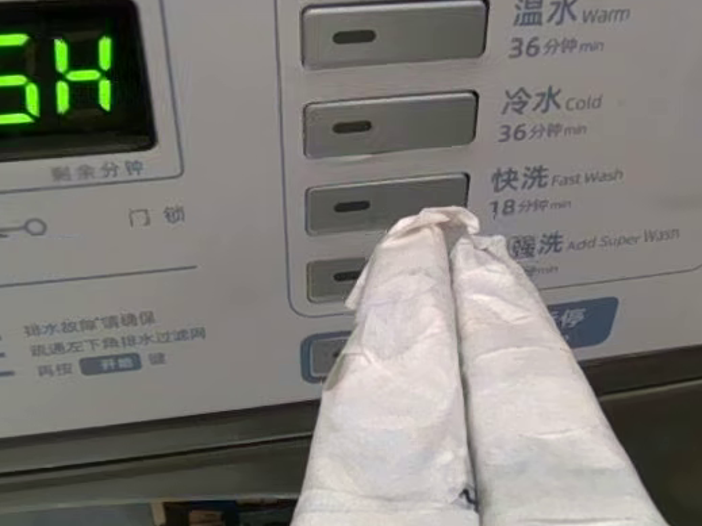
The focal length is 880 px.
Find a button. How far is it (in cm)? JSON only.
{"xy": [392, 33], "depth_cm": 12.0}
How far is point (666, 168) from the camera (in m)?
0.151
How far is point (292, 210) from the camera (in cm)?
14.0
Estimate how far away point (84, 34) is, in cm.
11.5
